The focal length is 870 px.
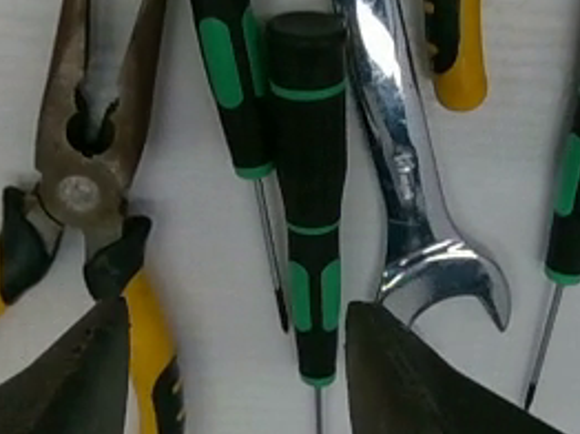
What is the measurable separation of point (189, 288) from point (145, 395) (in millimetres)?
29

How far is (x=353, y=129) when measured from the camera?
20.5 centimetres

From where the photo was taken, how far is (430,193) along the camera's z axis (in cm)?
21.0

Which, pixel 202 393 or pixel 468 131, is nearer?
pixel 468 131

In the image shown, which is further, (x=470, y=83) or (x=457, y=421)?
(x=470, y=83)

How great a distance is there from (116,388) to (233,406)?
0.116 metres

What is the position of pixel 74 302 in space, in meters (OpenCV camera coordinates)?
(-0.056, 0.022, 0.224)

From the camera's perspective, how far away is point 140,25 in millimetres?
184

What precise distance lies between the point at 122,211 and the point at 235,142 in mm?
32

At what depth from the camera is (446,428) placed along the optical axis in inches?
3.54

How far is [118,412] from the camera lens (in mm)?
132

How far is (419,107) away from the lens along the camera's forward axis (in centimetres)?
20.0

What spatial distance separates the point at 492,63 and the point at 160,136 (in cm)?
7.8

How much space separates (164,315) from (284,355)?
0.035 m

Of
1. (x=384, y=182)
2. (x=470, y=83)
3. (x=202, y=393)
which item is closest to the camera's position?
(x=470, y=83)

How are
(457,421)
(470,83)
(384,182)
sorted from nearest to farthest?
(457,421)
(470,83)
(384,182)

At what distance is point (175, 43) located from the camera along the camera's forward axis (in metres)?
0.192

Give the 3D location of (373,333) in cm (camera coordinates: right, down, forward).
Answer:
(1.2, 1.6, 12.4)

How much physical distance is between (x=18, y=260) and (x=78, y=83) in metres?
0.046

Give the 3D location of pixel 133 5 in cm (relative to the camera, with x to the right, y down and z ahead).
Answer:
(-3.4, -4.6, 18.7)

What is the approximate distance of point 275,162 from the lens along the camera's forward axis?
0.198 metres

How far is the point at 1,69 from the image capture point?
19.3 cm
